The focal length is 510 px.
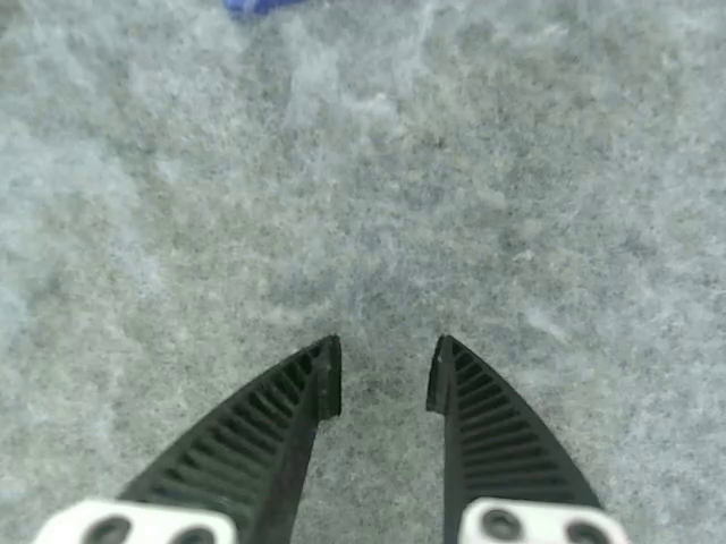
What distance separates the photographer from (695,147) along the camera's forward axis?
0.480 ft

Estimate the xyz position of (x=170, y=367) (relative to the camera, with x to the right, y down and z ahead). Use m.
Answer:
(-0.046, 0.025, 0.127)

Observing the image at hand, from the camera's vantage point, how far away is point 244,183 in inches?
5.02

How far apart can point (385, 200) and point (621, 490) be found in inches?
4.18

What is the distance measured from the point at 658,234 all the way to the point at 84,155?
0.15m

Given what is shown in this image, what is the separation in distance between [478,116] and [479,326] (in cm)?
5.6

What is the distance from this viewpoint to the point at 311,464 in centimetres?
13.3

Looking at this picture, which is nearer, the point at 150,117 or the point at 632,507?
the point at 150,117

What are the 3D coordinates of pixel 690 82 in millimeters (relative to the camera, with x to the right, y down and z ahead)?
(93, -51, 144)

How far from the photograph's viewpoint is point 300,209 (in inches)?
5.10

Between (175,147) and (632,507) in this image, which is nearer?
(175,147)

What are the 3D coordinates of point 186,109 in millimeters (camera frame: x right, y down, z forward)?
(-41, -38, 125)

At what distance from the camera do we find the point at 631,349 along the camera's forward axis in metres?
0.14

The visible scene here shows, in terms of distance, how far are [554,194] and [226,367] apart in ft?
0.32

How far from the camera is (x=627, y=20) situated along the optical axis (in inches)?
5.51

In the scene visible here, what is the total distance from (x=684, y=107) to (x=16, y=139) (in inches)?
6.82

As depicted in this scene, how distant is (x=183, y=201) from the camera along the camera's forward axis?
0.412ft

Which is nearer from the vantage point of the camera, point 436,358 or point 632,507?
point 436,358

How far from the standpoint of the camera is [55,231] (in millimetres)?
122

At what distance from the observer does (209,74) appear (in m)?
0.13

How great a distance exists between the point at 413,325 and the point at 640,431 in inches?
2.89
